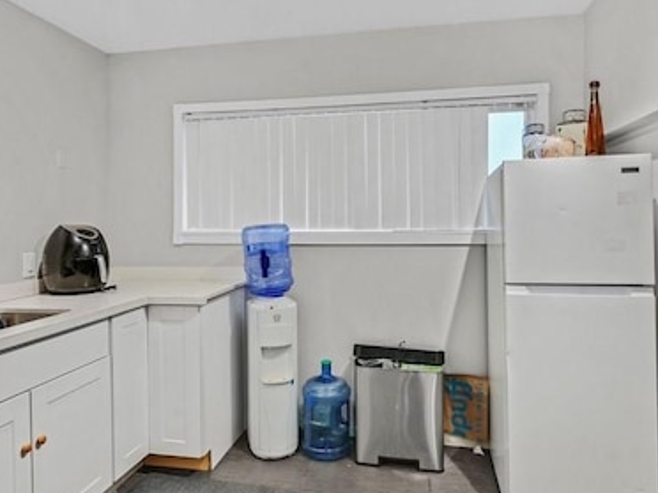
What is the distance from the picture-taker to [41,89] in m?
2.69

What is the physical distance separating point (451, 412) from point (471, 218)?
1.09 meters

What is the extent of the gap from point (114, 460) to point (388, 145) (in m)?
2.14

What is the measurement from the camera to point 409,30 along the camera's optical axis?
2.89m

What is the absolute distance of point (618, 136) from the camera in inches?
99.1

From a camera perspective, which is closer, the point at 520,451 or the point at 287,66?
the point at 520,451

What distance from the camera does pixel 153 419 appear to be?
2.54 metres

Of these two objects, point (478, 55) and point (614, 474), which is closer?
point (614, 474)

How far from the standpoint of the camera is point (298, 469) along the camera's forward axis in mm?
2667

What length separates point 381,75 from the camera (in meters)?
2.95

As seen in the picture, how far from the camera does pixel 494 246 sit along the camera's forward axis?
246 centimetres

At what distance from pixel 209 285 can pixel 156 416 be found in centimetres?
79

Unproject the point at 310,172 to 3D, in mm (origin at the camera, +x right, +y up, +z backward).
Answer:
(-117, 460, -3068)

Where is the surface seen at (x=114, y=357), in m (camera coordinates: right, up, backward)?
(-0.97, -0.50, -2.28)

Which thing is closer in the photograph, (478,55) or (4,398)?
(4,398)

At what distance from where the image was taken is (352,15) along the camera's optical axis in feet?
8.83

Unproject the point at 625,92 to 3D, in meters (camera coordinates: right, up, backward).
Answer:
(1.34, 0.70, -2.30)

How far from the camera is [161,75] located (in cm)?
318

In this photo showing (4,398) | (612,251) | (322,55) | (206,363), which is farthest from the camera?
(322,55)

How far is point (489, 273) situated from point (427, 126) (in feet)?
2.99

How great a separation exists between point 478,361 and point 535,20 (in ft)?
6.32

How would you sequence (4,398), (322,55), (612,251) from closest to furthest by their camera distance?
(4,398), (612,251), (322,55)

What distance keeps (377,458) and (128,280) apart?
187 centimetres
